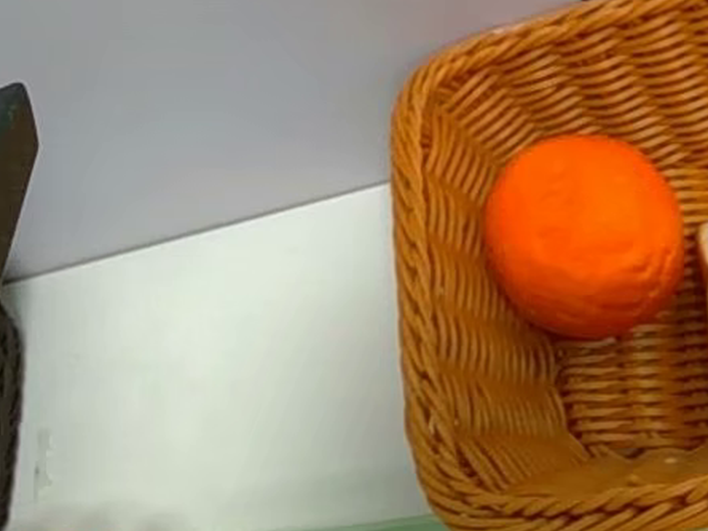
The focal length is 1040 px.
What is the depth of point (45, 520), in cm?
50.4
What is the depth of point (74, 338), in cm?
55.7
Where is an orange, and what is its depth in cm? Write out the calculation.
Pixel: (586, 244)
Endpoints: (584, 136), (584, 338)
Span in the image = 338 - 136 = 202 px
Actual span ≈ 7.4 cm
Depth = focal length · actual span / span in the image = 1040 · 7.4 / 202 = 38.1 cm
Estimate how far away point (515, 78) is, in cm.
42.2
